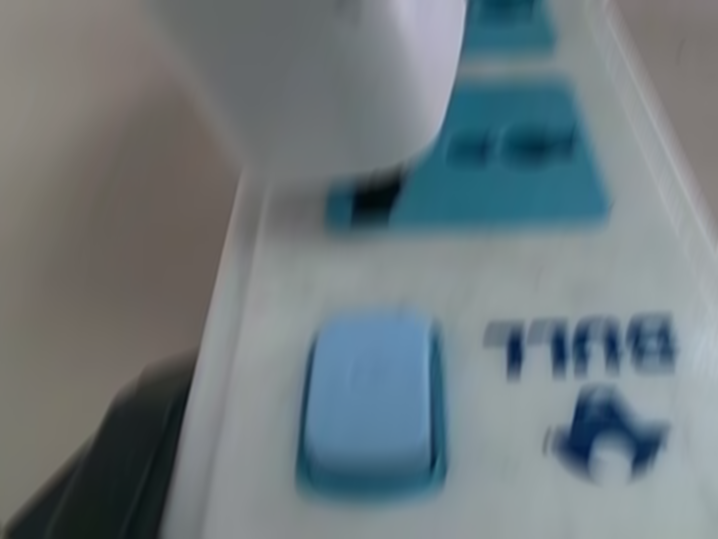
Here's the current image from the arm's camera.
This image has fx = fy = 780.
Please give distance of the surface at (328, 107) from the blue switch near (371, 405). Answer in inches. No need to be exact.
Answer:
approx 1 inch
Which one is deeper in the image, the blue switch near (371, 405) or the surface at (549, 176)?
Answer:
My answer is the surface at (549, 176).
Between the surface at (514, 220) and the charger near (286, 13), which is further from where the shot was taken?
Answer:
The surface at (514, 220) sits farther back.
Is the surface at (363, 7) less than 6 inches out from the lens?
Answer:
Yes.
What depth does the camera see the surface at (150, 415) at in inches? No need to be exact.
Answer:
3 inches.
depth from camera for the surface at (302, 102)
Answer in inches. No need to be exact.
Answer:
About 3 inches.
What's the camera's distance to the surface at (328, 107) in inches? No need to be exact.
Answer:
About 3 inches.
